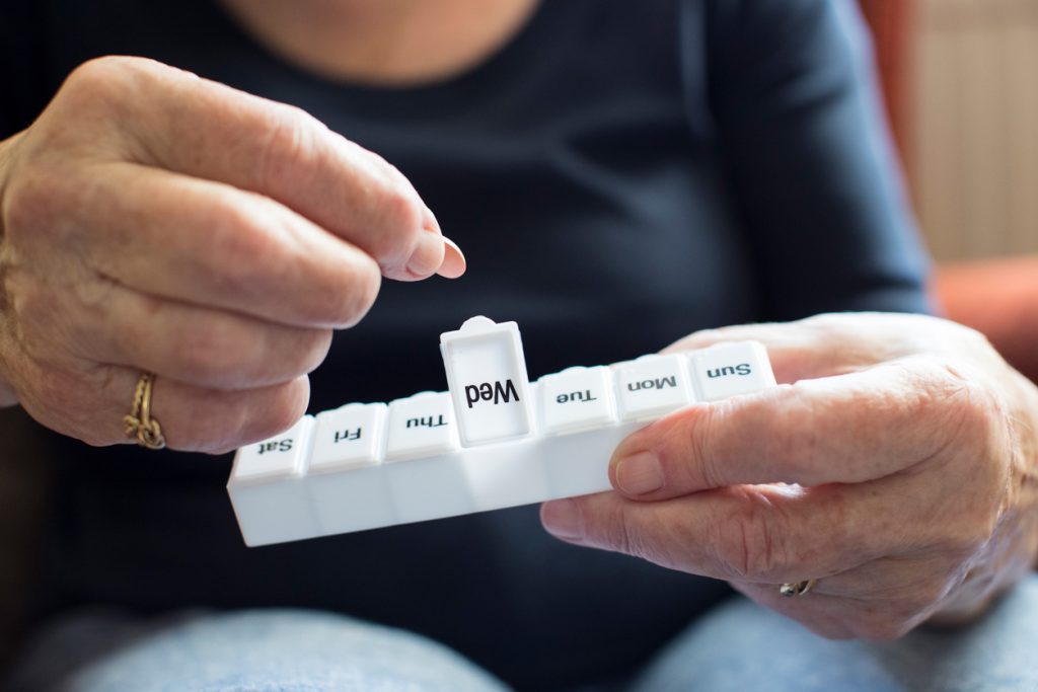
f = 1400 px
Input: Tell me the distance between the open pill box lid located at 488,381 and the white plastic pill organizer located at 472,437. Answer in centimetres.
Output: around 1.6 centimetres
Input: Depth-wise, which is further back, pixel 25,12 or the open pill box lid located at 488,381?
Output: pixel 25,12
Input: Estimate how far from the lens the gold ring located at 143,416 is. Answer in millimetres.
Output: around 335 millimetres
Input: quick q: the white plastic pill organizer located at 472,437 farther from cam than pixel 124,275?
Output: yes
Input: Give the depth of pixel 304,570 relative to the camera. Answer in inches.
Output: around 18.9 inches
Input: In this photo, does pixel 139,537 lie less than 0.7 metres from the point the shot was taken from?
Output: yes
